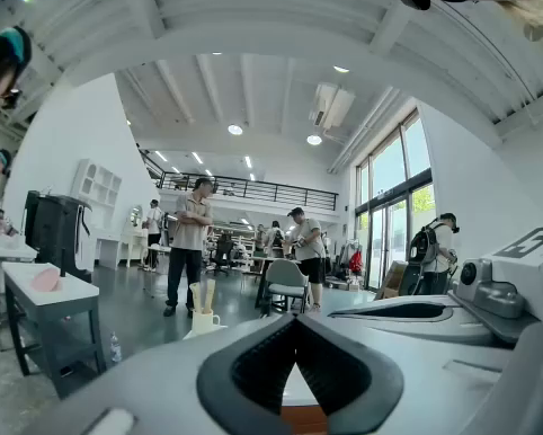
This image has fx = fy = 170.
Of the pair the surface at (435,202) and the white cup near (201,318), the one farther out is the surface at (435,202).
The distance between the camera and the surface at (314,234) comes out to 2.34 m.
The estimated distance from the white cup near (201,318) to the surface at (435,202) is 3.42 m.
Relative to the camera, the surface at (279,174) sits at a depth of 7.23 m.
Of the surface at (224,183) and the surface at (336,282), the one with the larger depth is the surface at (224,183).
The distance between the camera and the surface at (278,117) comes out to 6.41 m.
